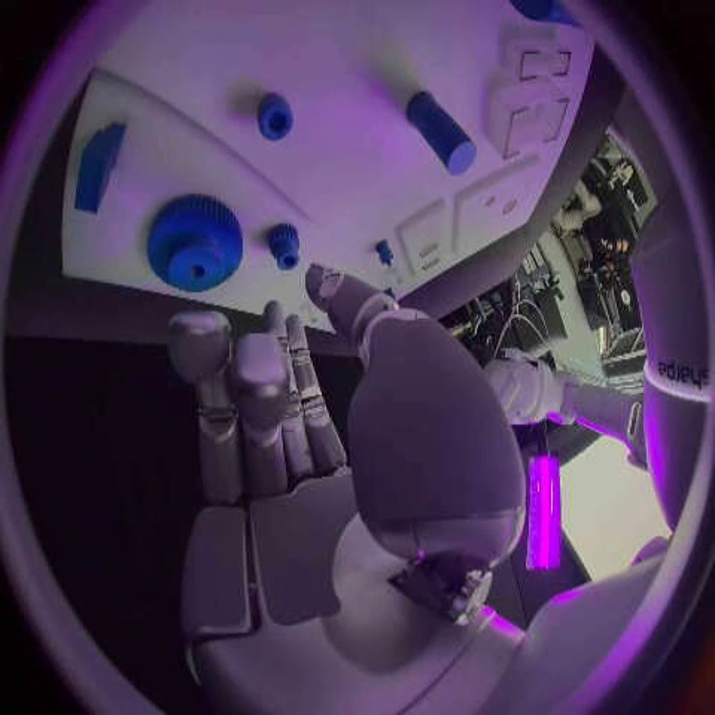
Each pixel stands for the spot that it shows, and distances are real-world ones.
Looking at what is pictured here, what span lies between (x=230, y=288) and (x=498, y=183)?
269mm

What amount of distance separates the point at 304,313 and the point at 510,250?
0.438m

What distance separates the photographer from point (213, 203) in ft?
0.271

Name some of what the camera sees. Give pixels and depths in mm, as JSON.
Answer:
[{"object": "round blue toothed gear", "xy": [194, 240], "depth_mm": 80}]

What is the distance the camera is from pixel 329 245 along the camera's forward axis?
0.164 meters

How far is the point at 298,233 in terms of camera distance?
0.453 feet

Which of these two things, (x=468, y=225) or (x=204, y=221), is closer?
(x=204, y=221)

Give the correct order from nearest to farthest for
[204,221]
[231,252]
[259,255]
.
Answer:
[204,221], [231,252], [259,255]

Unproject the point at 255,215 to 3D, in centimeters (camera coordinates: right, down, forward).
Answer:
(-6.2, -7.3, 10.8)

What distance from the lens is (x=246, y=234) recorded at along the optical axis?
11.6 cm

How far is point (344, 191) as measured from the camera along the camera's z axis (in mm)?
114

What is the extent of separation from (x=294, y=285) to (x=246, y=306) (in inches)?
2.05

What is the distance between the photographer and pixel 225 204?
90mm

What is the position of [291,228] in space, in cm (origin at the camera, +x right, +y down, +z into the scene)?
(-4.3, -7.3, 12.7)

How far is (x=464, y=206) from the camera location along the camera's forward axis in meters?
0.163

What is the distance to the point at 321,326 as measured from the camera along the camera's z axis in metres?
0.313

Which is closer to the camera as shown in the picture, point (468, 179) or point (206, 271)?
point (206, 271)

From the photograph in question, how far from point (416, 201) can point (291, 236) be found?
0.109 m
